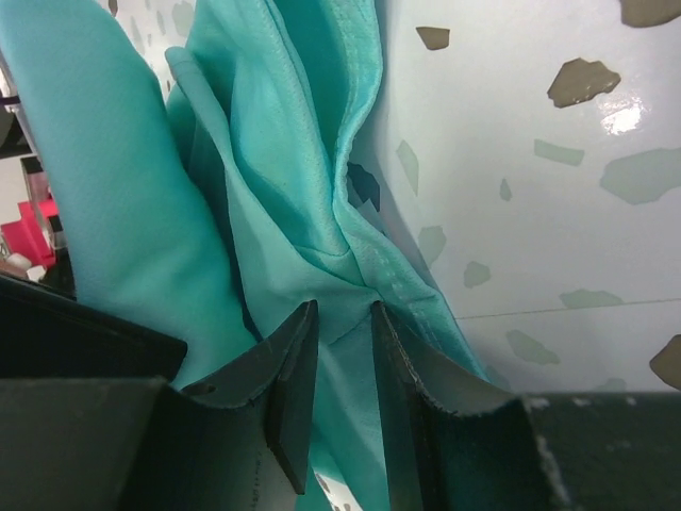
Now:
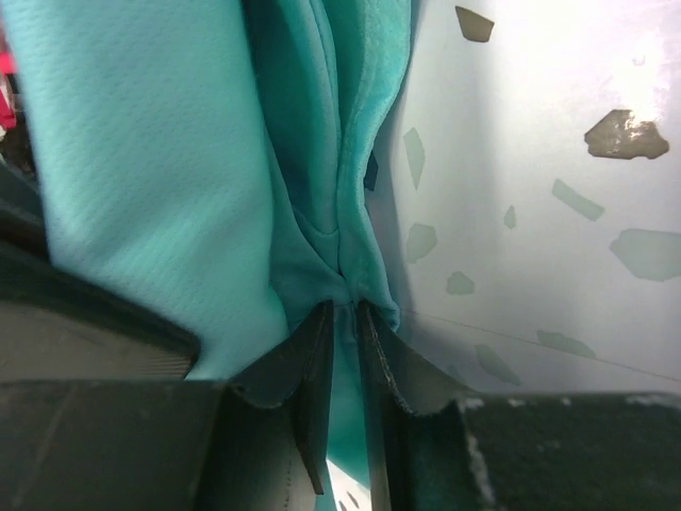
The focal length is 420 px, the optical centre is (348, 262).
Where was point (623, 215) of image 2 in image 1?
[601, 151]
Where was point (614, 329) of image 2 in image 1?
[630, 265]
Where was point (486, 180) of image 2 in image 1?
[475, 163]
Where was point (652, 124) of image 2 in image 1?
[600, 62]
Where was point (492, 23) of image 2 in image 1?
[448, 30]
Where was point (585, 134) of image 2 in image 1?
[548, 92]
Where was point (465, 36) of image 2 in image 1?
[429, 48]
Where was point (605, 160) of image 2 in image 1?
[572, 107]
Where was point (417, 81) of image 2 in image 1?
[398, 99]
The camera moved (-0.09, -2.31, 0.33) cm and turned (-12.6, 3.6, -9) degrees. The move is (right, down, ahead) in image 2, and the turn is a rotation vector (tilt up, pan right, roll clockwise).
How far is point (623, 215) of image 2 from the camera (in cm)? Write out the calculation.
Same point in image 1: (601, 151)
Lens distortion: small
Without the rotation = (601, 151) rotated by (12.6, -3.6, 9) degrees = (605, 93)
Disparity in y = 93 - 215 = -122 px
Pixels from centre = 93 - 262 = -169 px
Depth = (focal length * move down - pixels from centre * move ahead) / disparity = (420 * (-2.31) - (-169) * 0.33) / (-122) = (-970.2 - (-55.77)) / (-122) = -914.43 / (-122) = 7.5 cm
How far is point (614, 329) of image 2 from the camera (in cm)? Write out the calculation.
Same point in image 1: (630, 265)
Lens distortion: small
Without the rotation = (630, 265) rotated by (12.6, -3.6, 9) degrees = (599, 215)
Disparity in y = 215 - 329 = -114 px
Pixels from centre = 215 - 262 = -47 px
Depth = (focal length * move down - pixels from centre * move ahead) / disparity = (420 * (-2.31) - (-47) * 0.33) / (-114) = (-970.2 - (-15.51)) / (-114) = -954.69 / (-114) = 8.4 cm
